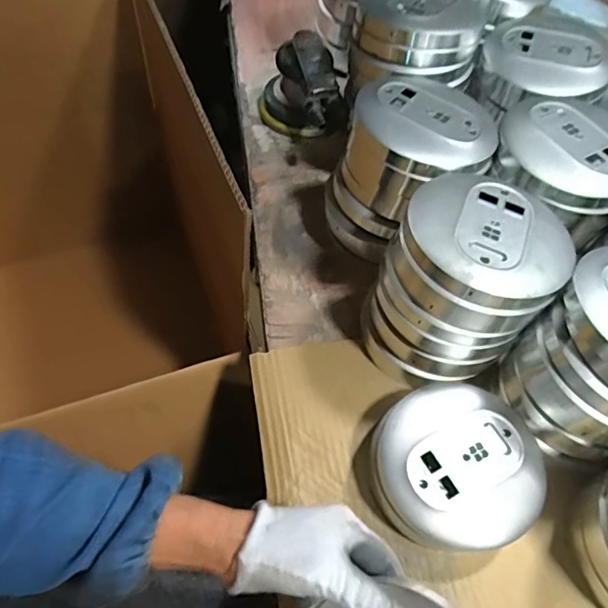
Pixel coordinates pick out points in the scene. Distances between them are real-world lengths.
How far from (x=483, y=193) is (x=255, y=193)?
11.12 inches

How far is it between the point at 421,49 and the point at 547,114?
0.15 m

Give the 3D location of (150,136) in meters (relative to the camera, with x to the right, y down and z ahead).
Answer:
(-0.274, -0.294, 0.916)

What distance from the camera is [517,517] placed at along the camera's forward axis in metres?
0.39

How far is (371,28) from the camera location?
0.56 m

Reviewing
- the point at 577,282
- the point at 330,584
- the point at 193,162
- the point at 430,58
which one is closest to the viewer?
the point at 330,584

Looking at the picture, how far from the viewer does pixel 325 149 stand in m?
0.68

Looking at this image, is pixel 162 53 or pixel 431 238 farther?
pixel 162 53

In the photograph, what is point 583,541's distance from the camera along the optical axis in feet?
1.35

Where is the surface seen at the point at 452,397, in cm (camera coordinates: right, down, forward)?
(12.7, 8.0, 43.4)

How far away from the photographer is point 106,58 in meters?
0.76

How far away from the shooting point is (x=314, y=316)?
535 mm

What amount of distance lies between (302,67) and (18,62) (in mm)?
399

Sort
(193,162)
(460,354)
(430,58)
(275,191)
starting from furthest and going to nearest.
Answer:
(193,162) > (275,191) > (430,58) > (460,354)

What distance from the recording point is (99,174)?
956 mm

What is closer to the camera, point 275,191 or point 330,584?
point 330,584

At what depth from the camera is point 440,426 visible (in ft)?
1.37

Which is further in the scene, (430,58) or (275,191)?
(275,191)

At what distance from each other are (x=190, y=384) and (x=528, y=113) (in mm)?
439

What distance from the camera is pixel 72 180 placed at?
94.0 cm

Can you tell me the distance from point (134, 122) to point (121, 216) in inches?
9.21

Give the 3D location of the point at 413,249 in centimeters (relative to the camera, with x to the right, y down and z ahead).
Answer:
(9.0, -4.4, 42.8)

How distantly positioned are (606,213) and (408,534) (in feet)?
1.11
